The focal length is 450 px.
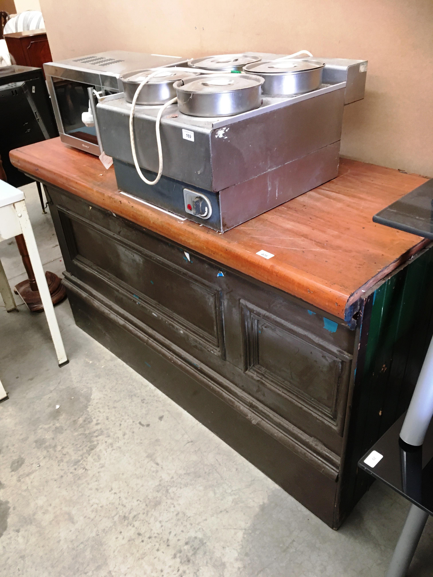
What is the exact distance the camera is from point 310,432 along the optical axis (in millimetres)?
1193

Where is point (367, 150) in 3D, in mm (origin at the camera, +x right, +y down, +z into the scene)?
(472, -430, 1409)

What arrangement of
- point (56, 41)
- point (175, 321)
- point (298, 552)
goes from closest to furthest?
point (298, 552), point (175, 321), point (56, 41)

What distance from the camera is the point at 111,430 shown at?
1.64m

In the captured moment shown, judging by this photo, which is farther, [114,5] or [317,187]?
[114,5]

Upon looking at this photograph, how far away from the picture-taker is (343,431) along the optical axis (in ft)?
3.55

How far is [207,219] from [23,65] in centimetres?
373

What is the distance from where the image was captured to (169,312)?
1524 mm

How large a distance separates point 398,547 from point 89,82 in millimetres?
1598

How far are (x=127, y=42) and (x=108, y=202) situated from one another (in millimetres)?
1071

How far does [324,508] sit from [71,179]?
126 centimetres

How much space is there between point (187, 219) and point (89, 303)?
0.90m

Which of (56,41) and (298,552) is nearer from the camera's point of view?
(298,552)

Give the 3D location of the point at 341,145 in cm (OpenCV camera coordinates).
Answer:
(41, -47, 148)

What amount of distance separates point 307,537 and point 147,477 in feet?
1.73

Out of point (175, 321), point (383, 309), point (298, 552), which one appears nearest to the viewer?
point (383, 309)

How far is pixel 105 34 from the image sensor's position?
6.88 ft

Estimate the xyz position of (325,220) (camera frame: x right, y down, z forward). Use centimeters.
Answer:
(27, -17, 111)

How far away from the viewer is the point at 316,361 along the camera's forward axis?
108 cm

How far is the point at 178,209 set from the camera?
3.89 feet

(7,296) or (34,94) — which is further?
(34,94)

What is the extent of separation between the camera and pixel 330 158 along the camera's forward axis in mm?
1255

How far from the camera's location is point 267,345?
1.20 metres
